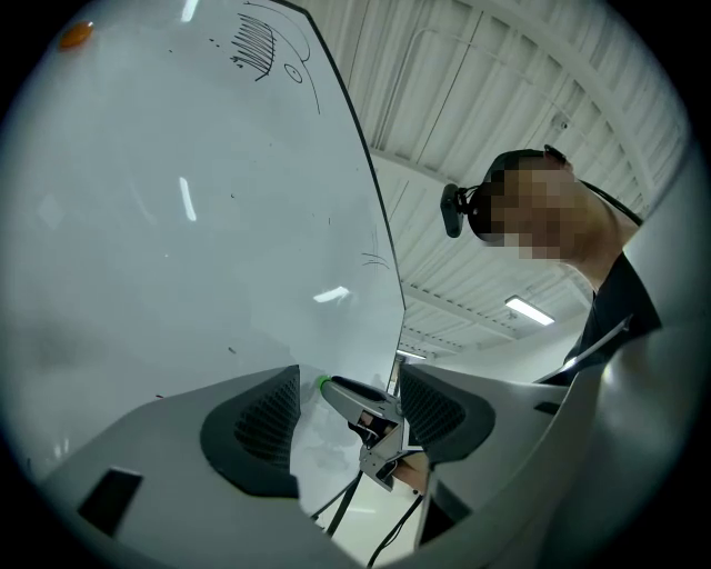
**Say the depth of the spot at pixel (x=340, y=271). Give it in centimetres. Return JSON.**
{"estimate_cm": 28.3}

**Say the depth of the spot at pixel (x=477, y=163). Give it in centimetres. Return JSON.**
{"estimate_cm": 105.0}

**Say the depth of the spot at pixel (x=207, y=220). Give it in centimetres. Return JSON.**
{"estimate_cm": 10.1}

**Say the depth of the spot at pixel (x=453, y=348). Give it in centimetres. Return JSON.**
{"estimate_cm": 430.1}

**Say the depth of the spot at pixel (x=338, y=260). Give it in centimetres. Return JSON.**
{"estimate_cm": 27.5}

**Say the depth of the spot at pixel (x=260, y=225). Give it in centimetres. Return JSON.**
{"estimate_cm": 14.6}

